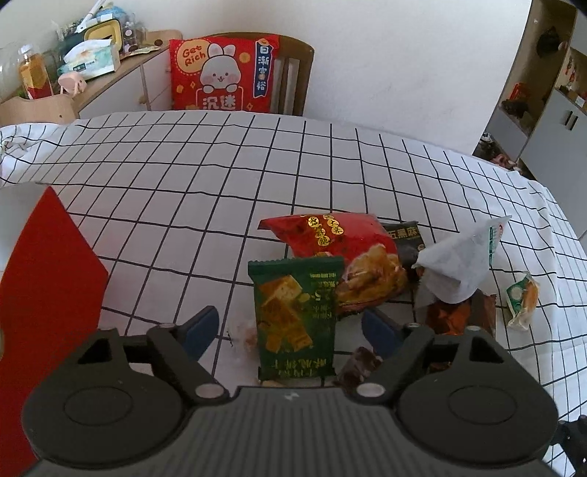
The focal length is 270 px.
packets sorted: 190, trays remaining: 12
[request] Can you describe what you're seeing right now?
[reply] Your black gripper is over a table with a striped cloth, where a green packet stands in front of a pile of other snack packets, with a red object at the left and a chair behind the table.
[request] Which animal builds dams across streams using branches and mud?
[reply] The beaver
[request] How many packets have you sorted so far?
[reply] 190 packets
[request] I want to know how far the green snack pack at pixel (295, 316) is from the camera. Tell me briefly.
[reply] 152 mm, roughly.
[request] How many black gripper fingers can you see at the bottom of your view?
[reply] Two
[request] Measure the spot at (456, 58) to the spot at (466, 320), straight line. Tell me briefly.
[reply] About 1036 mm, straight-line.
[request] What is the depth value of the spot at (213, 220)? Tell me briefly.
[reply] Approximately 251 mm.
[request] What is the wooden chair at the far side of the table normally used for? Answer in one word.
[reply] Sitting
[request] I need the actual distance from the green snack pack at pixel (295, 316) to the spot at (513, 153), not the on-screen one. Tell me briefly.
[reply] About 2721 mm.
